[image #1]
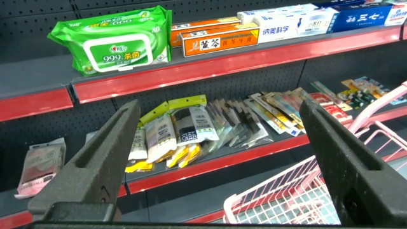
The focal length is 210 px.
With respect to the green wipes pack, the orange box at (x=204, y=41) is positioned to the right in the frame.
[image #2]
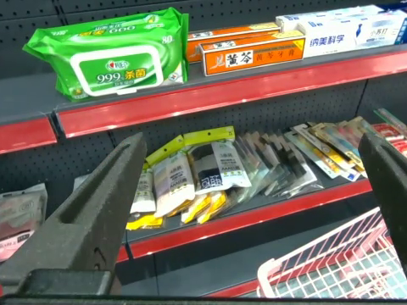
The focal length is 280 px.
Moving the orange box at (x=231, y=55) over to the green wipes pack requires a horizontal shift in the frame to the left.
